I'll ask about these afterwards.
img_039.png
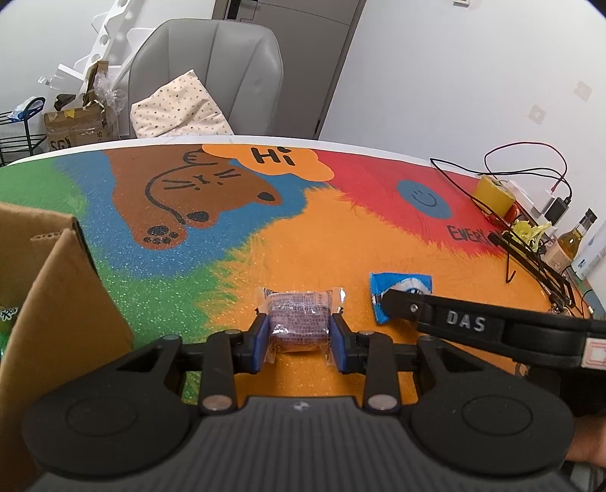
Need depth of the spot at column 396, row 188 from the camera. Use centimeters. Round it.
Approximately 37 cm
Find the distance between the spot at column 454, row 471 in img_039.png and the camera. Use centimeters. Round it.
Approximately 3 cm
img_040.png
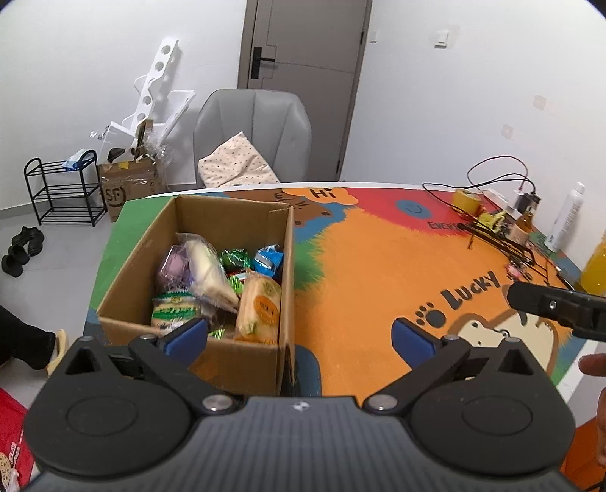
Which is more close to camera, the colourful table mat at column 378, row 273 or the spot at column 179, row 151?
The colourful table mat at column 378, row 273
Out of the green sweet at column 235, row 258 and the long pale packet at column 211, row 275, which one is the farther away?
The green sweet
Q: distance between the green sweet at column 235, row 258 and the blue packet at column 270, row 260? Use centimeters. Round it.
Approximately 5 cm
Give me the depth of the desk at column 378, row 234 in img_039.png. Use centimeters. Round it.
Approximately 28 cm
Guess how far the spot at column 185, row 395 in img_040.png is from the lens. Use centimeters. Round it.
Approximately 6 cm
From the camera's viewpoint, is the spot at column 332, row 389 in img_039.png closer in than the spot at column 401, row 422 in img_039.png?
No
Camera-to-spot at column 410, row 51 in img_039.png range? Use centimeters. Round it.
Approximately 101 cm
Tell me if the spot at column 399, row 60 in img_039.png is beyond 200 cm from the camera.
No
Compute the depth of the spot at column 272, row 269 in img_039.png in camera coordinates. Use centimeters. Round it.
Approximately 22 cm
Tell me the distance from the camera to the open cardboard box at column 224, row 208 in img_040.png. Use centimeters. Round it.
Approximately 34 cm
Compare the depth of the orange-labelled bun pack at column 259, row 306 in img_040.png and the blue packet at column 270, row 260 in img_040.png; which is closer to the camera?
The orange-labelled bun pack
